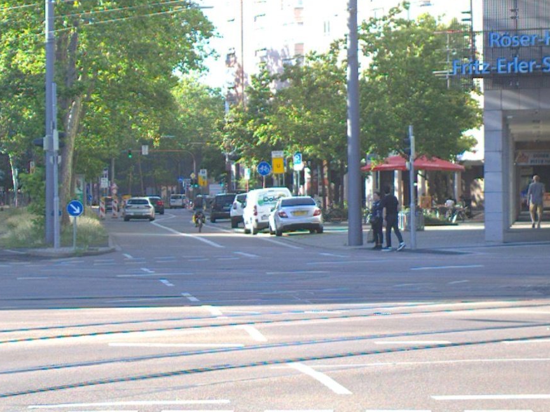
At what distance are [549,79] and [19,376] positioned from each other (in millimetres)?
46145

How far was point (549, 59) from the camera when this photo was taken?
63719mm

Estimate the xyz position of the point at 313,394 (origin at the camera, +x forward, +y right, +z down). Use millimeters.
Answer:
(16836, 301, 1451)

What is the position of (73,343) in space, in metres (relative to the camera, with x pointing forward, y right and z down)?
(23.02, -2.13, 1.44)

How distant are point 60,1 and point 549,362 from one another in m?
48.5

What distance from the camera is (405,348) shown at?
22.0 meters

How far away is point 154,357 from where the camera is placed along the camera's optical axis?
21174 millimetres

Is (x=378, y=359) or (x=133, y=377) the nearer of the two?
(x=133, y=377)

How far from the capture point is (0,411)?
16.0m

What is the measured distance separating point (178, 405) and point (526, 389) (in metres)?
2.89

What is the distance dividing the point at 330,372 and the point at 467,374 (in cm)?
132

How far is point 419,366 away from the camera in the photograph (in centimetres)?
1946

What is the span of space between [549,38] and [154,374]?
44.4m

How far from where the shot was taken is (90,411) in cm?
1574

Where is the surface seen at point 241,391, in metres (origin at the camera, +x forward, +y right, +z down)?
(17.23, -0.26, 1.46)

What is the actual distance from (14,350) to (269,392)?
17.5ft

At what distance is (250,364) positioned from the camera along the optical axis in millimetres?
20132

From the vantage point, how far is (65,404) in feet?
54.2

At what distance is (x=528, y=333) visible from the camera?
77.7 feet
